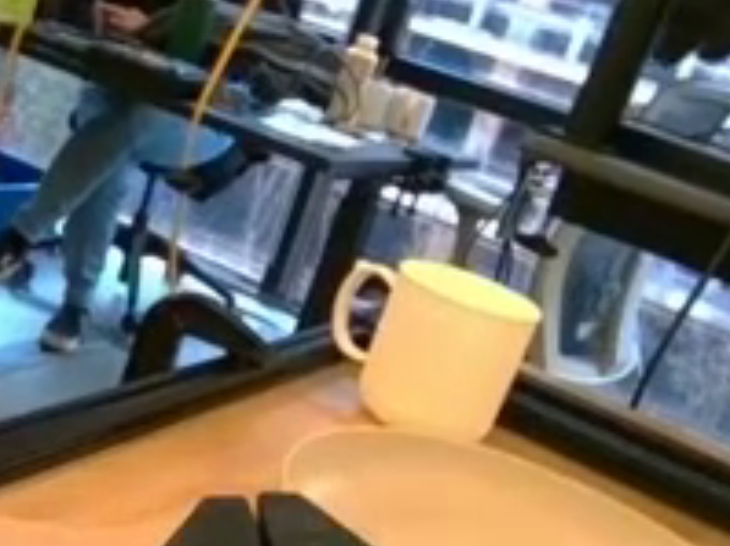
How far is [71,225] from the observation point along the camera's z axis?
2.997 m

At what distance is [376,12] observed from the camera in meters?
3.527

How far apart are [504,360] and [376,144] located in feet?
5.216

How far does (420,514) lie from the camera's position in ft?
2.001

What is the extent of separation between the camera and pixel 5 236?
299.0 centimetres

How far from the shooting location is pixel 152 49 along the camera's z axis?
2.481m

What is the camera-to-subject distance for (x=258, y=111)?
2221 millimetres

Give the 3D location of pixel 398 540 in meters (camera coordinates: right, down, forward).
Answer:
(0.013, 0.127, 0.571)

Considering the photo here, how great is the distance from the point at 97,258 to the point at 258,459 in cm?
251.7

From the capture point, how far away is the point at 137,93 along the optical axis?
215.2 centimetres

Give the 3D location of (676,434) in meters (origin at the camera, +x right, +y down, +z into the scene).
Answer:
(0.202, 0.110, 0.852)

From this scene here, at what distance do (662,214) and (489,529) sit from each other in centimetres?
56.4

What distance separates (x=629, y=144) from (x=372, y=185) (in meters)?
0.957

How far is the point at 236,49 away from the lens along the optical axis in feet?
7.878

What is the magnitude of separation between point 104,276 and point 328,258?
1.059m

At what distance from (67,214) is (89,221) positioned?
0.084 meters

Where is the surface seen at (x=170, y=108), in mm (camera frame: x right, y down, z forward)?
(-353, -296, 2130)

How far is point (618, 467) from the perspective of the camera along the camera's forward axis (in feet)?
2.570
